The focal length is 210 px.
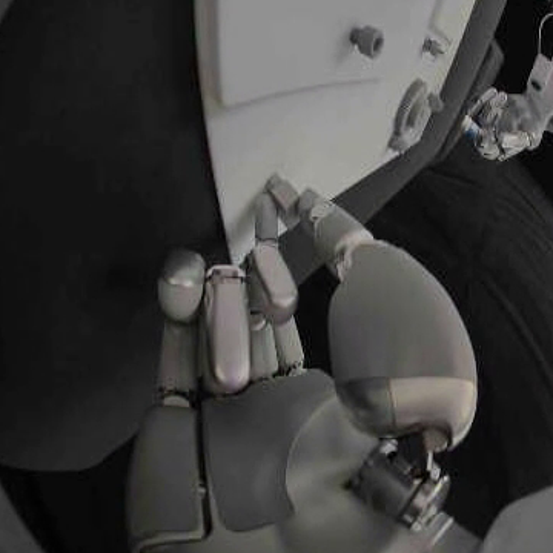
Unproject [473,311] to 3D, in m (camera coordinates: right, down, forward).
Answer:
(0.749, 0.130, 0.562)

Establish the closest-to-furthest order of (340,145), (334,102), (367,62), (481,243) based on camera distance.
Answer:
(367,62)
(334,102)
(340,145)
(481,243)

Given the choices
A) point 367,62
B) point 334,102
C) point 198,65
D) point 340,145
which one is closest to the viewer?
point 198,65

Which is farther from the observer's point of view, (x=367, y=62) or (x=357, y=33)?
(x=367, y=62)

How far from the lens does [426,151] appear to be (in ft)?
1.353

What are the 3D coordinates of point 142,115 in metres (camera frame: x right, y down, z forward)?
(-0.058, -0.051, 0.066)

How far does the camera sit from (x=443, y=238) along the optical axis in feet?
2.304

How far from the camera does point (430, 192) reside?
0.819 metres

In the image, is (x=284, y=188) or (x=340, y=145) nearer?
(x=284, y=188)

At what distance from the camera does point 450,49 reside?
0.147m

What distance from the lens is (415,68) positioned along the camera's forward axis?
138mm

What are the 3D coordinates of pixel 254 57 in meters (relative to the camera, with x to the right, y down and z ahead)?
(-0.011, -0.064, 0.060)

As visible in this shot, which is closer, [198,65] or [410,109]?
[198,65]

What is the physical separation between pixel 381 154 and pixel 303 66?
0.198 m

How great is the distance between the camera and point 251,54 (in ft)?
0.191

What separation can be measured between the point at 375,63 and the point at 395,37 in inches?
1.47

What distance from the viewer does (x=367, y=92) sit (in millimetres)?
126

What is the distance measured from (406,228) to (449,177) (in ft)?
1.855

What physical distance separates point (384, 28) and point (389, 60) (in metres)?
0.036

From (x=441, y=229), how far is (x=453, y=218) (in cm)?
13.0

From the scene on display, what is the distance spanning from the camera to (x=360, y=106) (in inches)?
5.24

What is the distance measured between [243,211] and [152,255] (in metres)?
0.062

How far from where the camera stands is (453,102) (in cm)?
31.5
